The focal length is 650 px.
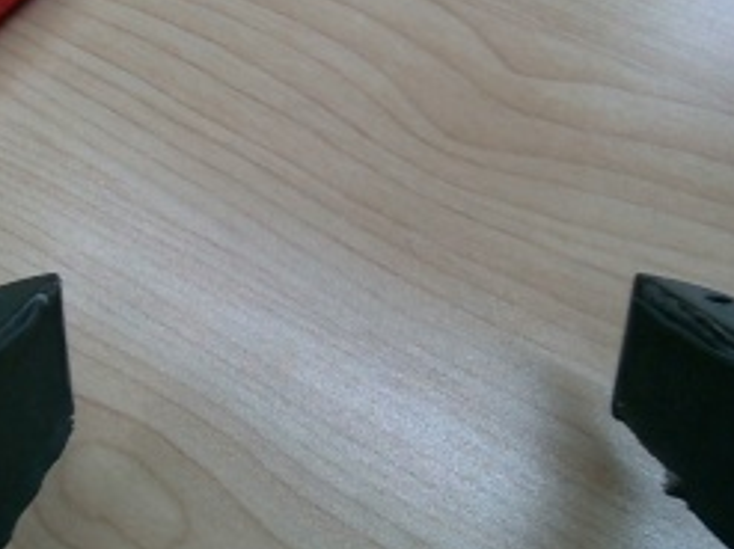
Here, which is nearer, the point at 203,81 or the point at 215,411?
the point at 215,411

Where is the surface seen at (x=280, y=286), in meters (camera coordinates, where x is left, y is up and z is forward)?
(0.017, -0.002, 0.124)

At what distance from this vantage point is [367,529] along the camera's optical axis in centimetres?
10.5

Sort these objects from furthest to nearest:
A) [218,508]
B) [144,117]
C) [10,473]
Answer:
1. [144,117]
2. [218,508]
3. [10,473]

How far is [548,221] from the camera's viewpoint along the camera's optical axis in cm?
13.4

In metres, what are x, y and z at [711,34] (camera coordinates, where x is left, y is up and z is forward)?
(-0.079, 0.056, 0.160)

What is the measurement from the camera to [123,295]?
121mm

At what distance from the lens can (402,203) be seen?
0.439ft

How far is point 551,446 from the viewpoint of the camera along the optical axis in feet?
0.370

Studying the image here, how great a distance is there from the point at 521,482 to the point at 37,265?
3.89 inches

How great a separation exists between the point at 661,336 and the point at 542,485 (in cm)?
3.9

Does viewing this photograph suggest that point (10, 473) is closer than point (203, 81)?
Yes

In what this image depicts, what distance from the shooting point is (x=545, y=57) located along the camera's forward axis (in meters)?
0.155

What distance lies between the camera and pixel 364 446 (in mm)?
111

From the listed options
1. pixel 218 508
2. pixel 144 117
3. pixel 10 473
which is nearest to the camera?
pixel 10 473

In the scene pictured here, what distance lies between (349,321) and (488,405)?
2.8 cm

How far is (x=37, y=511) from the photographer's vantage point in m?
0.102

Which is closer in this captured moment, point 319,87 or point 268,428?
point 268,428

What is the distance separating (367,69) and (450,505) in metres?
0.097

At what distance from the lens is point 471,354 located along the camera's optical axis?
120mm

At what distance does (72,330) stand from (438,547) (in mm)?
75

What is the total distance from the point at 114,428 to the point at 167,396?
11mm

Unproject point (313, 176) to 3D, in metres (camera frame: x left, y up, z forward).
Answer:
(0.012, 0.021, 0.136)
